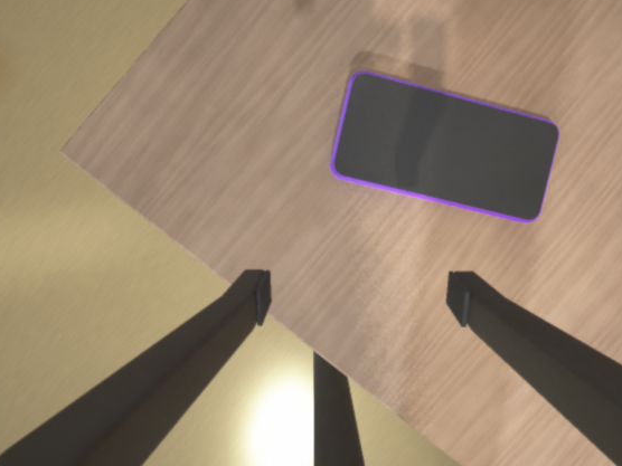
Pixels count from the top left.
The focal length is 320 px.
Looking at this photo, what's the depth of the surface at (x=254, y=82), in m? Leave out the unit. 0.200
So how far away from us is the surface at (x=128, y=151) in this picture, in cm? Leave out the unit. 20.5
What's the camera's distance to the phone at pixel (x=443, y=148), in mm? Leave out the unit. 194
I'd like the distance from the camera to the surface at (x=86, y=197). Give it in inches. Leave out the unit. 40.7
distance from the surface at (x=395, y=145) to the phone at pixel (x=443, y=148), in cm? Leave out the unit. 3.1
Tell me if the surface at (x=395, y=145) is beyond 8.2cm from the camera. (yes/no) Yes.
